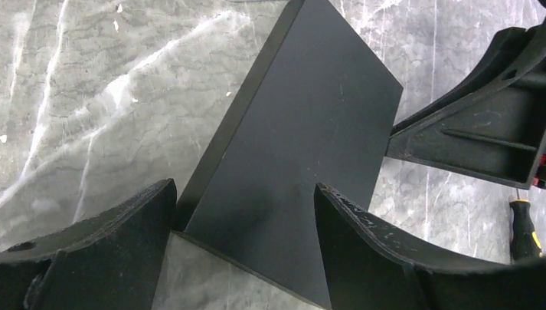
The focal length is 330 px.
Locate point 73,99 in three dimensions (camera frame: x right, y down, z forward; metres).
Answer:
(-0.084, -0.023, 0.134)

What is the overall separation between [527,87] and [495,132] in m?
0.030

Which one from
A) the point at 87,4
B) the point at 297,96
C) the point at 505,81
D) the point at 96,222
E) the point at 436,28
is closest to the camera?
the point at 96,222

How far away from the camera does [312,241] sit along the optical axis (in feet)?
0.559

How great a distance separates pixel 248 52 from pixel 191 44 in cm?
3.6

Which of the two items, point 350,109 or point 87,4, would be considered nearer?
point 87,4

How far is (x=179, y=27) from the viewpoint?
0.546 feet

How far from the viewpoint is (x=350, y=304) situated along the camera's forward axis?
9.8 centimetres

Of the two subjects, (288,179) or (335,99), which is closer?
(288,179)

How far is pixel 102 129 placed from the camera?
140 mm

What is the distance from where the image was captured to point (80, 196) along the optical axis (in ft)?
0.432

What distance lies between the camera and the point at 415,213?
27.5 centimetres

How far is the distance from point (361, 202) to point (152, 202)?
124 millimetres

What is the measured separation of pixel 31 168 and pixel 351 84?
0.556 feet

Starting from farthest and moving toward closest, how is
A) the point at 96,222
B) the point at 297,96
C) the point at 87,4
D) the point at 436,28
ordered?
the point at 436,28 → the point at 297,96 → the point at 87,4 → the point at 96,222

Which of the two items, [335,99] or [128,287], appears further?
[335,99]

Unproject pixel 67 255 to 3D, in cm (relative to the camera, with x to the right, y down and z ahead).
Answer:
(-4.2, 2.1, 6.6)

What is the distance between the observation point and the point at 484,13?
0.415m

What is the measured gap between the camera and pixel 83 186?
133 millimetres

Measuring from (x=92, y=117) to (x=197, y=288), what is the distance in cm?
9.3

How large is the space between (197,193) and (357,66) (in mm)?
129

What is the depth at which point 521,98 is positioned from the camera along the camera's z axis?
20.1 cm

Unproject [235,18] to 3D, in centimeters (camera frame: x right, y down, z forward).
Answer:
(-2.2, -7.9, 18.8)
